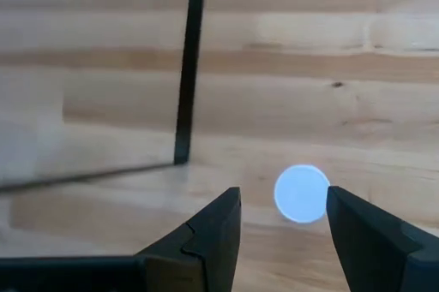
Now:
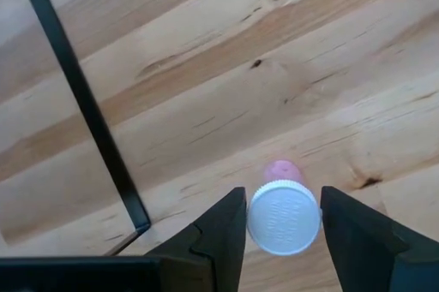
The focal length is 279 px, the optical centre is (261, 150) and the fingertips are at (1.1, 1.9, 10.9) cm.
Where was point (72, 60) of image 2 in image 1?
[199, 7]
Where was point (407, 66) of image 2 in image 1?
out of view
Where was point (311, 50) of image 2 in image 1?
[381, 96]
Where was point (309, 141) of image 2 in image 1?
[345, 161]
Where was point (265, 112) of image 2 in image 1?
[324, 123]
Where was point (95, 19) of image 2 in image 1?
out of view
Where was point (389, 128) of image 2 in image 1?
[411, 183]
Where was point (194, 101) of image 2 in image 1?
[275, 87]
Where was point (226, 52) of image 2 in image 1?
[319, 64]
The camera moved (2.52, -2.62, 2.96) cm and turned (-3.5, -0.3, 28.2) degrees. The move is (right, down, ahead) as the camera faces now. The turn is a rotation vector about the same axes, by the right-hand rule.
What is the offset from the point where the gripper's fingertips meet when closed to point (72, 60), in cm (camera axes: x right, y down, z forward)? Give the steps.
In image 1: (199, 7)
Lens distortion: small
With the camera's turn undone = (199, 7) rotated by (3.5, 0.3, -28.2) degrees = (133, 34)
Disparity in x = 133 - 72 = 61 px
Pixels from centre = 133 - 261 = -128 px
Depth = (focal length · move right - pixels from centre · move ahead) / disparity = (279 · 2.52 - (-128) · 2.96) / 61 = (703.08 - (-378.88)) / 61 = 1081.96 / 61 = 17.7 cm
Right of the camera ≈ -12.2 cm
Down from the camera ≈ -5.8 cm
From the fingertips = (right, down, depth) - fingertips = (-12.2, -5.8, 17.7) - (1.1, 1.9, 10.9) = (-13.3, -7.7, 6.8) cm
Between the fingers? no
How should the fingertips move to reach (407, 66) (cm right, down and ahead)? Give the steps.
In image 1: out of view, so can't triangulate
Depth ≈ 14.6 cm
Right of the camera = (x - centre x) · depth / focal length = (407 - 261) · 14.6 / 279 = 7.6 cm
Down from the camera = (y - centre y) · depth / focal length = (66 - 150) · 14.6 / 279 = -4.4 cm
From the fingertips = (right, down, depth) - fingertips = (7.6, -4.4, 14.6) - (1.1, 1.9, 10.9) = (6.5, -6.3, 3.7) cm
Between the fingers? no
